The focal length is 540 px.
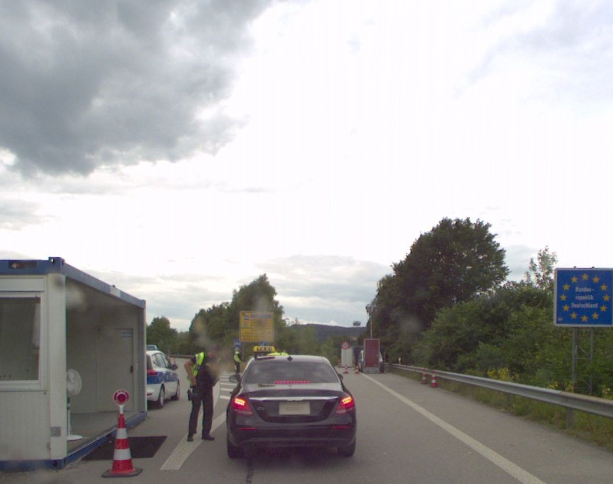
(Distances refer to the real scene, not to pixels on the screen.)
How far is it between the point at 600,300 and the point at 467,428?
20.0 ft

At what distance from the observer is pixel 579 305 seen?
13976 millimetres

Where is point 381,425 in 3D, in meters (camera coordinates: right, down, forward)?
(1.56, 3.69, 10.65)

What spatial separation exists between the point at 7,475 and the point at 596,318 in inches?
531

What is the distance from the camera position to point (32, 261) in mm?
7395

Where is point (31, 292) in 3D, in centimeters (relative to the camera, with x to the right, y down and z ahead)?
(-366, 68, 724)

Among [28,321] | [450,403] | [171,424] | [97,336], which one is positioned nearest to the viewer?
[171,424]

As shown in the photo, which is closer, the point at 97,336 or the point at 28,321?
the point at 28,321

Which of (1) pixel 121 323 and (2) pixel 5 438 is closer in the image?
(2) pixel 5 438

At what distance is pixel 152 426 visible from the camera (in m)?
10.8

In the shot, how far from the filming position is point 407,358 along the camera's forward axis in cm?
4590

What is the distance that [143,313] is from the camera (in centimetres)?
1294

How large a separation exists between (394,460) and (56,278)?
17.0 feet

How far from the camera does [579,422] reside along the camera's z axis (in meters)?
10.1

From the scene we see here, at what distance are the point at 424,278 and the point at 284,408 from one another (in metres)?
36.9

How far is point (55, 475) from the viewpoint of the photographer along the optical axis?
21.0 feet

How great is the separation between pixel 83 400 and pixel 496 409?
1053 centimetres

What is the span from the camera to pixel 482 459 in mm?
7182

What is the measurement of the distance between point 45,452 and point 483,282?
37711 mm

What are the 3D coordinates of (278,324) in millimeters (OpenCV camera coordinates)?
(-3271, 9729, 64115)

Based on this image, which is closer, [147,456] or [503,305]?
[147,456]

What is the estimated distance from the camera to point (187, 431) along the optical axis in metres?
10.0

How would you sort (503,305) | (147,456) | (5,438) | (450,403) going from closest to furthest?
(5,438), (147,456), (450,403), (503,305)
